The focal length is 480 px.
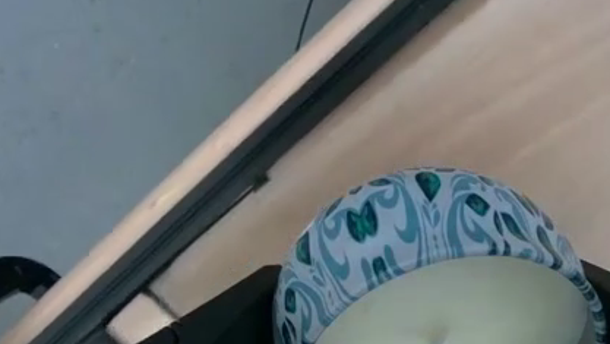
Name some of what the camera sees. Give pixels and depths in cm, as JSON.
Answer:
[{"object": "patterned candle tin", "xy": [436, 312], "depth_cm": 8.2}]

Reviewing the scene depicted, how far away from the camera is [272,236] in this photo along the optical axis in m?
0.127

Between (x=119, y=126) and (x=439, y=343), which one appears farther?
(x=119, y=126)

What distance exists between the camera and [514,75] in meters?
0.111

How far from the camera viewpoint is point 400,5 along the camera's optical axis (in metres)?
0.115

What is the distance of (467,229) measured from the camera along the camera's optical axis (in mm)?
72

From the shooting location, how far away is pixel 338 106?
0.119 metres

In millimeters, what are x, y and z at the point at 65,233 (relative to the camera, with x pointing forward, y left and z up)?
(1194, 557, -147)

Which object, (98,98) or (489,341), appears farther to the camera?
(98,98)

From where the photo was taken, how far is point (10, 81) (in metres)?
1.139

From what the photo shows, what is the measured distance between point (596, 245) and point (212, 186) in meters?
0.104

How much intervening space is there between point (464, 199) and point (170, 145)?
1091 millimetres

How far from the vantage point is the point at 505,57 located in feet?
0.361

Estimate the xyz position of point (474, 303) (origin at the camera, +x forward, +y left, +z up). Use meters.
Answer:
(0.081, -0.031, -0.024)

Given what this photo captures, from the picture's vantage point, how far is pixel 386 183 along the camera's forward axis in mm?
83

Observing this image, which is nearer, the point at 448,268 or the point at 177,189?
the point at 448,268

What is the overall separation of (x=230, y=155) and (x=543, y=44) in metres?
0.083

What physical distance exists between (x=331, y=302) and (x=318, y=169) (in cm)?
5.1
